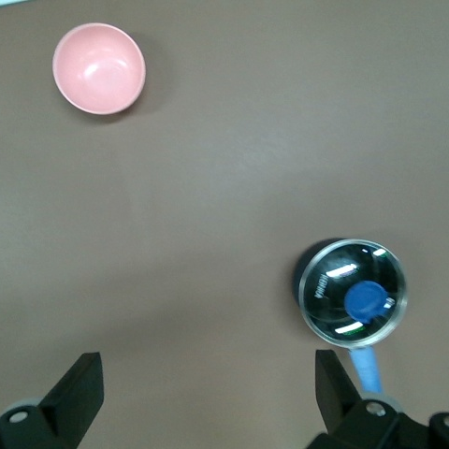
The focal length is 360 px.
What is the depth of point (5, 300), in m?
0.624
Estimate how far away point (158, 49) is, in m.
0.612
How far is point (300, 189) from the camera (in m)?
0.641
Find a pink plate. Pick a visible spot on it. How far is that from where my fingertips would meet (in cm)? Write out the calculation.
Where the fingertips would meet: pixel (209, 357), depth ~ 16.4 cm
Pink plate: pixel (98, 65), depth ~ 60.9 cm
Forward = object depth - fingertip depth = 60.9 - 16.4 = 44.5 cm
Right of the fingertips ~ -21.8 cm
Down from the fingertips ~ -33.1 cm
Straight-line distance = sqrt(forward**2 + right**2 + down**2) = sqrt(44.5**2 + (-21.8)**2 + (-33.1)**2) = 59.6 cm
